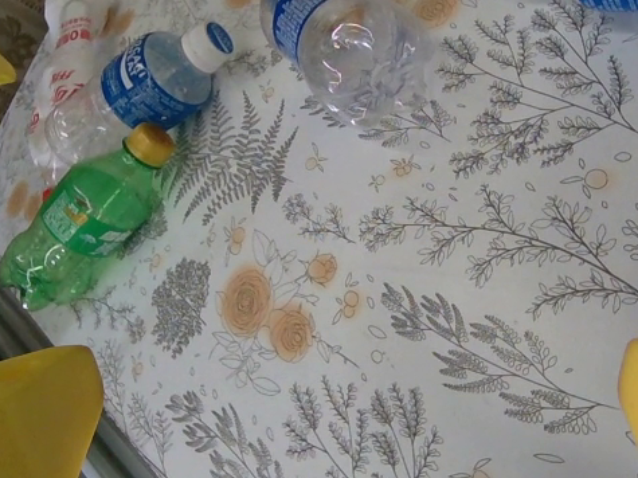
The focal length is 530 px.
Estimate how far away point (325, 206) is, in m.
0.299
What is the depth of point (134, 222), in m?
0.371
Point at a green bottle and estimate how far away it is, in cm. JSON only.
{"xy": [104, 196], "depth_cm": 34.9}
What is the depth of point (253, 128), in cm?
35.7
